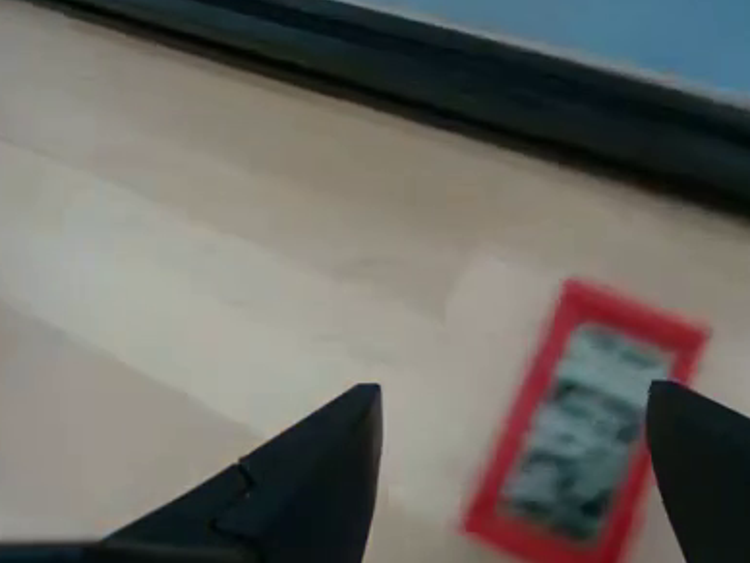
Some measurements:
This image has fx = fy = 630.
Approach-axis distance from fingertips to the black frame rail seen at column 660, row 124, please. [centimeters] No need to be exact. 7 cm
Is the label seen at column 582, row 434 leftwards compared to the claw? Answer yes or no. no
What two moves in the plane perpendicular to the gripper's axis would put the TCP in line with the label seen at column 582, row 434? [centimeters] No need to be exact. 2 cm to the right, then 2 cm down
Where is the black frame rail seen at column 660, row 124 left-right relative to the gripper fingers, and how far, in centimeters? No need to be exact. 4 cm to the right
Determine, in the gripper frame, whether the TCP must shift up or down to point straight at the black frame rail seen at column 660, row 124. up
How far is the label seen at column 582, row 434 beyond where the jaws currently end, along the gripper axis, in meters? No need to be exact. 0.03 m
